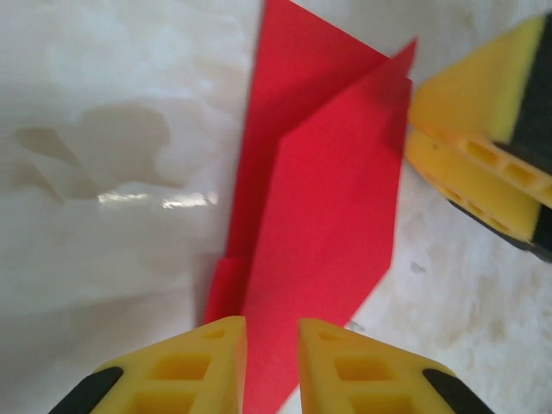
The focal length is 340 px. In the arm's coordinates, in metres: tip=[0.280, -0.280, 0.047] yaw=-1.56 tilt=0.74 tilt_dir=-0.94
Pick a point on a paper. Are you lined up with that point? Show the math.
Paper: at (327, 198)
Spot straight below the gripper: (219, 303)
Error right in the image ≈ 0.049 m
Error up in the image ≈ 0.036 m
Image right, in the arm's axes = (cos(yaw), sin(yaw)) = (cos(-1.56), sin(-1.56)) = (0.011, -1.000)
Image up, in the arm's axes = (-sin(yaw), cos(yaw)) = (1.000, 0.011)
Move = error right × image right + error up × image up = 0.049 × (0.011, -1.000) + 0.036 × (1.000, 0.011) = (0.037, -0.049) m
Target = tip + move = (0.280, -0.280) + (0.037, -0.049) = (0.317, -0.329) m
Distance to move = √(0.037² + (-0.049)²) = 0.061 m
Lined up (within 0.02 m)? 0.061 ≥ 0.02, so no
